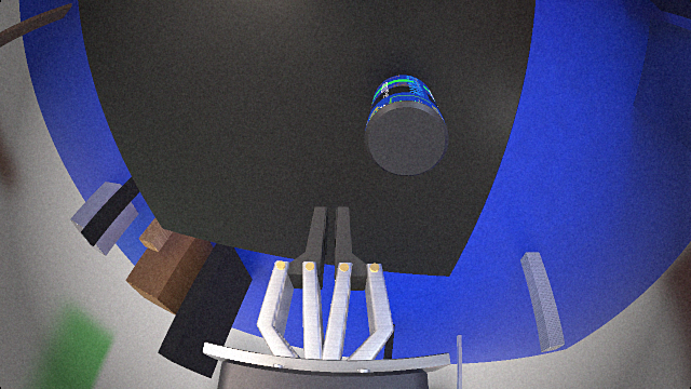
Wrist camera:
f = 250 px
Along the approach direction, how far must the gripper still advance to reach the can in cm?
Around 7.2 cm.
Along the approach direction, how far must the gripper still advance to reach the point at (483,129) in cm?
Around 16.0 cm.
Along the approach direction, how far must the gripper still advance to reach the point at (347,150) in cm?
Around 18.7 cm.
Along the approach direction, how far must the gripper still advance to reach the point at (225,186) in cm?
Around 22.2 cm.
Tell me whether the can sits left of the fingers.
No.
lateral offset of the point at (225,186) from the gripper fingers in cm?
Left: 22.7 cm.
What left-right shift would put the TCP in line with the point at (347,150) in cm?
Right: 0.8 cm.
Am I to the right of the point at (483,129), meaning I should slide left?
No.
